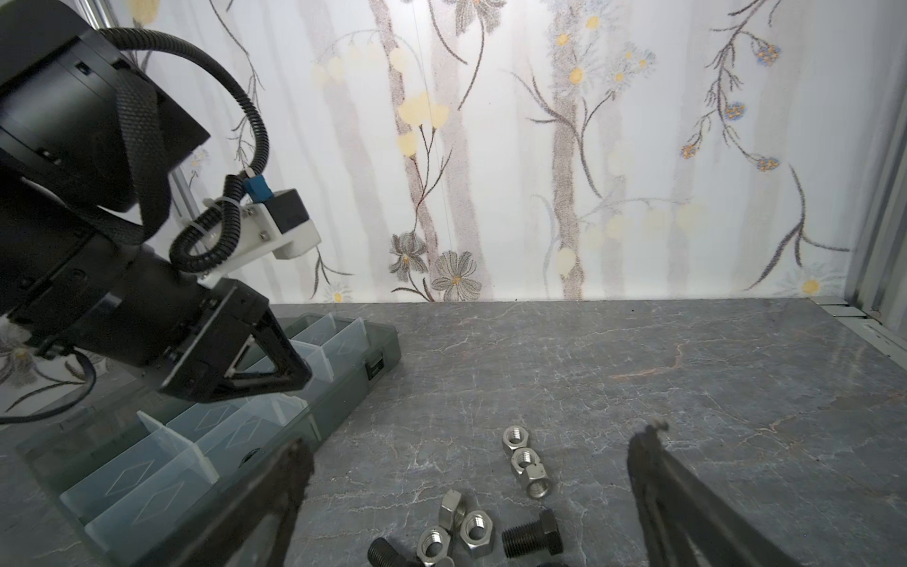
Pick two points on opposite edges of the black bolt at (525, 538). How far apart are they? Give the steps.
True span ≈ 4.0 cm
Edge pixels: (503, 545), (558, 529)
Span in the image = √((558 − 503)² + (545 − 529)²) = 57 px
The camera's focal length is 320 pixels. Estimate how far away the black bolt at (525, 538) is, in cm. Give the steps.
Distance from the camera = focal length × true span ÷ span in the image = 320 × 4.0 ÷ 57 = 22.5 cm
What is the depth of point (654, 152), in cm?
46.4
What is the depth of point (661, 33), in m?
0.416
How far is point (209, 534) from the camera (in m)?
0.069
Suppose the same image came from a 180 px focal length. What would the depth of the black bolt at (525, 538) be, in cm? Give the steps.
Distance from the camera = focal length × true span ÷ span in the image = 180 × 4.0 ÷ 57 = 12.6 cm
